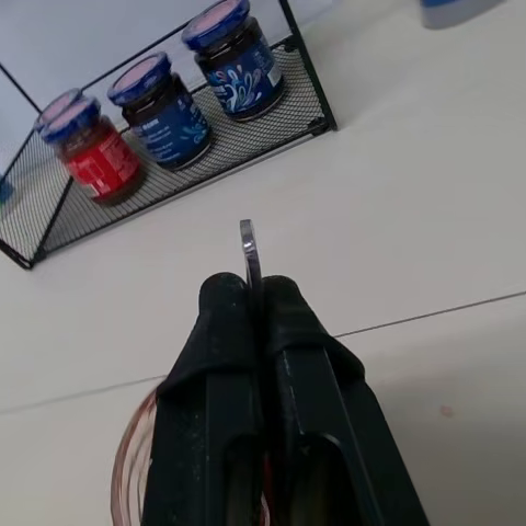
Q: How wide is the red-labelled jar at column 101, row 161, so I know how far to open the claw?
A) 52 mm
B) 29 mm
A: A)
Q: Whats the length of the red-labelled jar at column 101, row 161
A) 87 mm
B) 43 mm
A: A)
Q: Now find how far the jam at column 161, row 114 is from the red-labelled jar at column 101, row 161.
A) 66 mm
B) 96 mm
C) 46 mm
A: A)
